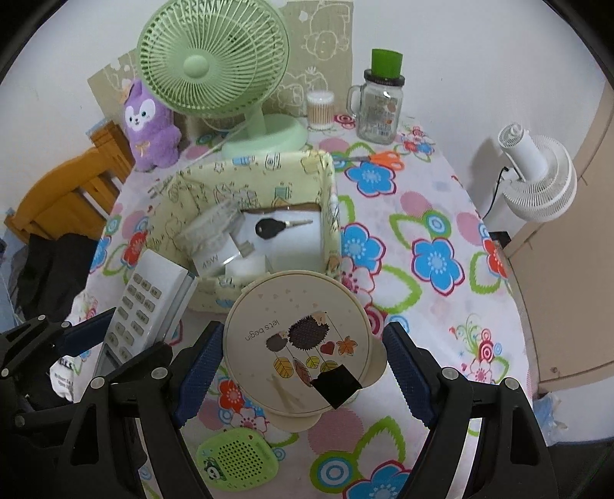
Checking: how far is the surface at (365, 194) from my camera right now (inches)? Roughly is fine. The depth is 13 in.
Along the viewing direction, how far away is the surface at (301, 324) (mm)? The camera is 111 mm from the surface at (301, 324).
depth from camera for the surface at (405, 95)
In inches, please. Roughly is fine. Around 17 in.
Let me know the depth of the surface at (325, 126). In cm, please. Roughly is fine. It's roughly 43 cm from the lens.
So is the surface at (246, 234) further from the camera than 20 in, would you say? no
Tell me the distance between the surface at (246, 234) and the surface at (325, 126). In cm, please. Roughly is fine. roughly 30 cm
